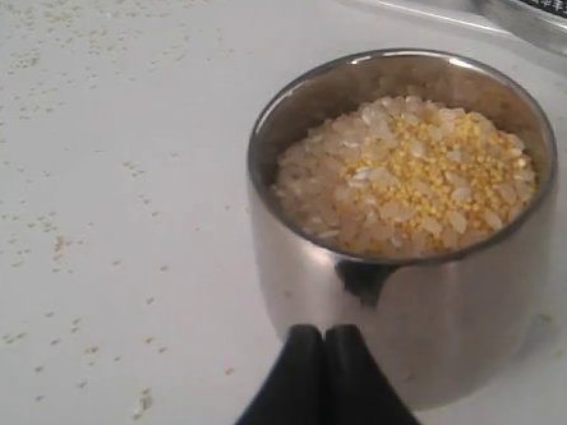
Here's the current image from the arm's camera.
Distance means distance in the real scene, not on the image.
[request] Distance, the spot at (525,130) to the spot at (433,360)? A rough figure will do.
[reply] 6 centimetres.
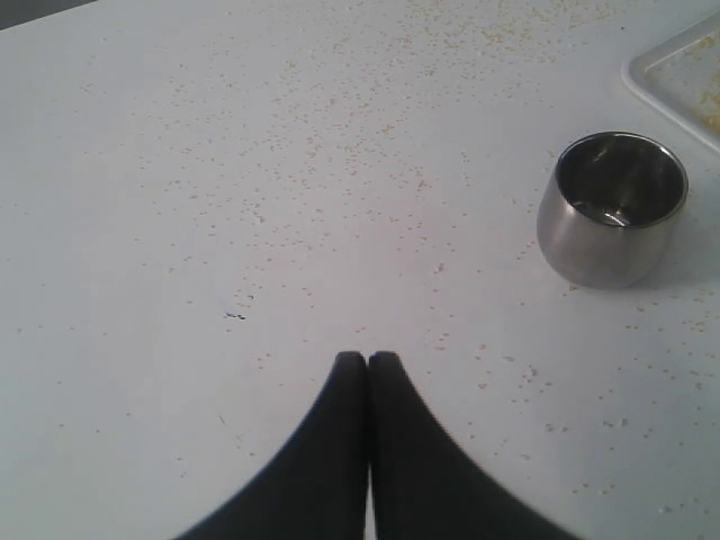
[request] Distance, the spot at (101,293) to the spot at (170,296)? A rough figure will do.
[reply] 5 centimetres.
